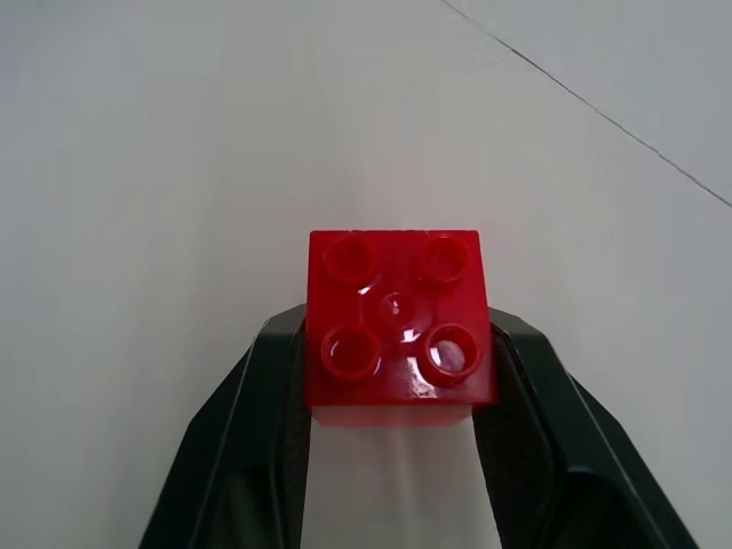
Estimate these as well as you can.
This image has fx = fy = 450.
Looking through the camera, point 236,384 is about 0.066 metres away.
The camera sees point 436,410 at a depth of 0.078 metres.
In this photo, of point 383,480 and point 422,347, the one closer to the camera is point 422,347.
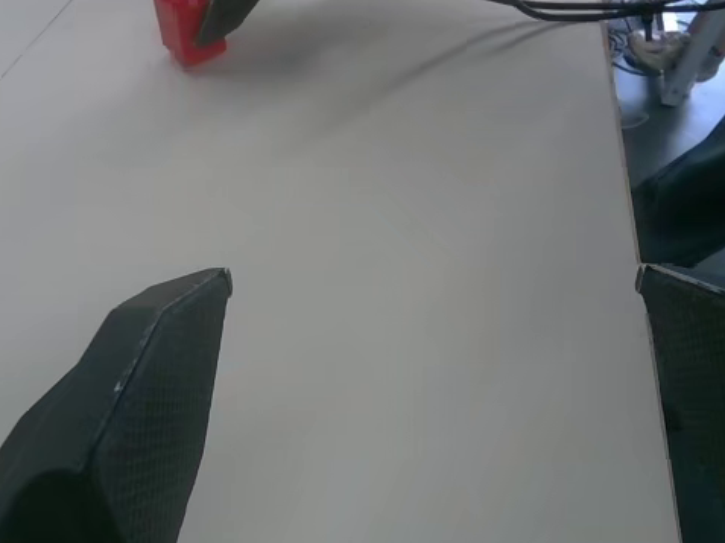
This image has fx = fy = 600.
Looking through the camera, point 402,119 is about 0.338 metres away.
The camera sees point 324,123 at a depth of 0.336 metres.
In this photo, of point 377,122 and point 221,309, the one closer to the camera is point 221,309.
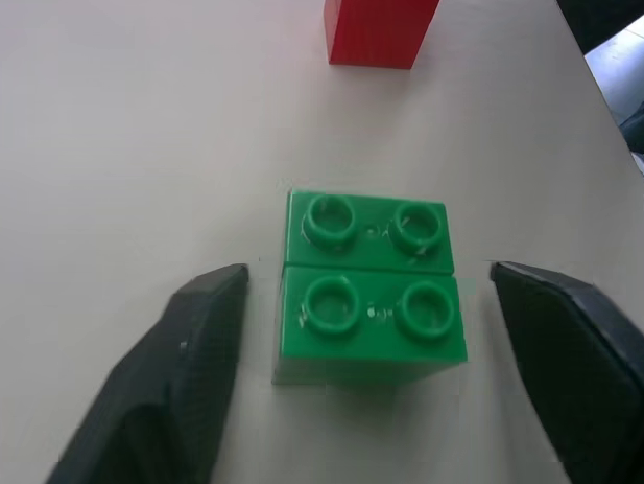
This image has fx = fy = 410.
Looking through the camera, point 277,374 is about 0.088 metres away.
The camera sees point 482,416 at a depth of 0.095 metres.
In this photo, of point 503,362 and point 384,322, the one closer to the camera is point 384,322.
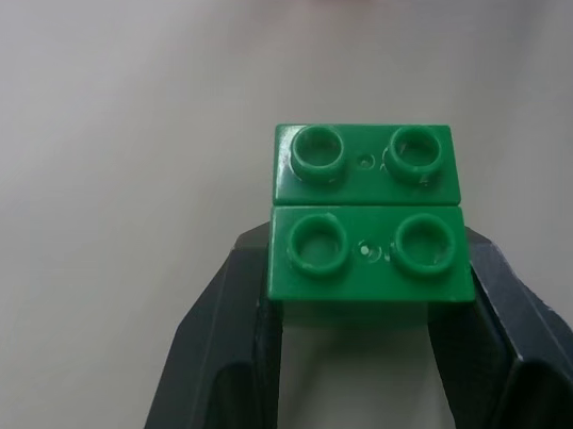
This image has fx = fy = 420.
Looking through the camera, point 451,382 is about 0.079 metres away.
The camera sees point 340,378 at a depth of 0.092 metres.
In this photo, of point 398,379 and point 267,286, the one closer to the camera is point 267,286.
